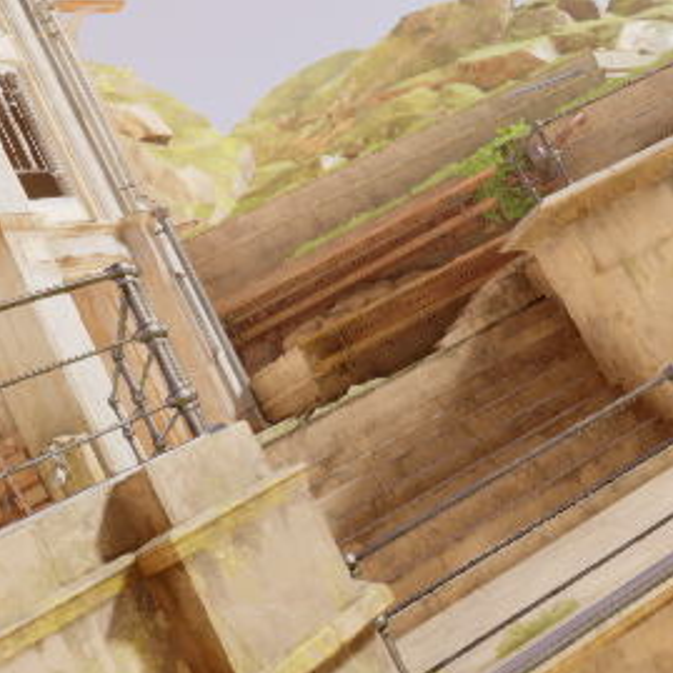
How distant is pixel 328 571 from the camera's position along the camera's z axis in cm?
388

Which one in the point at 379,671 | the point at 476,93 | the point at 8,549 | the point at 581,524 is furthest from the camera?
the point at 476,93

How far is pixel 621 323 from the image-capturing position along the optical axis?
274 inches

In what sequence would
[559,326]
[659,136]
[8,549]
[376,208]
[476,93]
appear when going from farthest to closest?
1. [476,93]
2. [376,208]
3. [659,136]
4. [559,326]
5. [8,549]

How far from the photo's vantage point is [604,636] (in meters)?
4.38

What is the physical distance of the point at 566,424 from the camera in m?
7.55

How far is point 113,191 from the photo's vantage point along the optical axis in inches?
595

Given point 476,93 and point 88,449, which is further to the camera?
point 476,93

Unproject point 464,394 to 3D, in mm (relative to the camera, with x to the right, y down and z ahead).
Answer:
(1458, 599, 8752)

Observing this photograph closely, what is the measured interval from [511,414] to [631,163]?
9.30 feet

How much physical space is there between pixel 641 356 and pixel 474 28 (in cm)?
2449

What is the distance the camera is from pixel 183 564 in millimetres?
3558

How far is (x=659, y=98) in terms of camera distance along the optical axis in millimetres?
14999

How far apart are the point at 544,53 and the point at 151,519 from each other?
24437 millimetres

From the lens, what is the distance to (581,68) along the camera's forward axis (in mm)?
17329

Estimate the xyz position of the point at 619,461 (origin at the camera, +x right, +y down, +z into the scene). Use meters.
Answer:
(2.56, 1.10, 6.97)

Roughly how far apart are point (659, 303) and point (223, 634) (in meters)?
5.00

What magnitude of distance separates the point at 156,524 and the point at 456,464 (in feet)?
14.8

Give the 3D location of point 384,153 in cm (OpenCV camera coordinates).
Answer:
(116, -410, 1750)

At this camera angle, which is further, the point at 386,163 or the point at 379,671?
the point at 386,163

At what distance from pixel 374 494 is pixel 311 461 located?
1.11 m

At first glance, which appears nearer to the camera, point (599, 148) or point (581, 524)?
point (581, 524)

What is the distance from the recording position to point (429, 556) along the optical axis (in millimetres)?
6862
